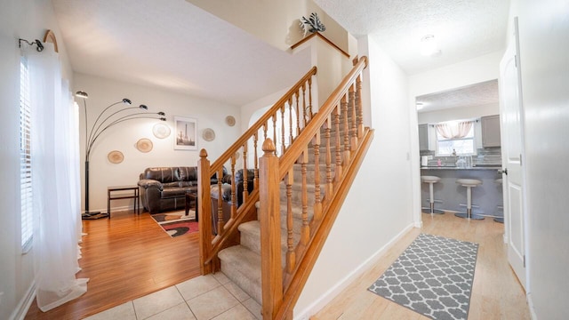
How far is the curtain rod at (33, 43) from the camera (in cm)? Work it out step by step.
Opposite edges: (18, 40), (44, 47)
Actual size ≈ 21.1 cm
Apparent size = sqrt((44 - 18)^2 + (47 - 40)^2) = 27 px
Focal length ≈ 200 px
Distance = focal length * actual size / apparent size = 200 * 21.1 / 27 = 156.3 cm
